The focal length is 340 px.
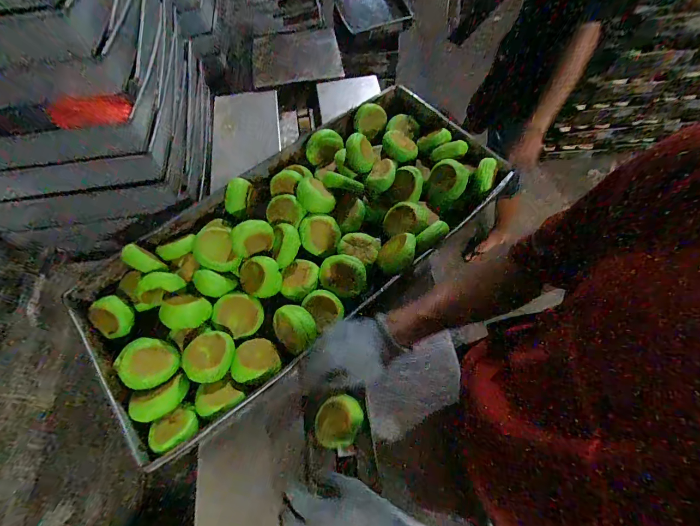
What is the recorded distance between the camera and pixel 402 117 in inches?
29.84

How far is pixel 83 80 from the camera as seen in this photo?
57.3 cm

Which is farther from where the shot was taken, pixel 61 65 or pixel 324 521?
pixel 61 65

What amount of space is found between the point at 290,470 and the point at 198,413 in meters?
0.16

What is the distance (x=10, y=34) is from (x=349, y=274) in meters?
0.63

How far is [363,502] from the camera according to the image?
1.650 feet

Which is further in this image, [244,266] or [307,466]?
[244,266]

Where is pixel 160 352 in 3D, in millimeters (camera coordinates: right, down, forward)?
(-294, 138, 524)

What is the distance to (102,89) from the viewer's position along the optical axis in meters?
0.59

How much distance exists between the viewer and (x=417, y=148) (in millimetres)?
723

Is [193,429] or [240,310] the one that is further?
[240,310]

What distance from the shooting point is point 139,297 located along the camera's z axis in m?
0.59

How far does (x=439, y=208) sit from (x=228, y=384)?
1.623 feet

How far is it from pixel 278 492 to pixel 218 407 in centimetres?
15.8

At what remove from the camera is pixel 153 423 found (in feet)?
1.65

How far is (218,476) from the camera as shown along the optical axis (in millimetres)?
505

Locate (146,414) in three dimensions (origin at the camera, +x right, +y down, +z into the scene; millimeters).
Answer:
(-305, 228, 508)

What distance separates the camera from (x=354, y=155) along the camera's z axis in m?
0.69

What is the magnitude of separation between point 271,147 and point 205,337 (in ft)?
2.26

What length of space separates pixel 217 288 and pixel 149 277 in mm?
124

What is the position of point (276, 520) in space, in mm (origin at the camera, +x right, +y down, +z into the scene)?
(-107, 374, 491)
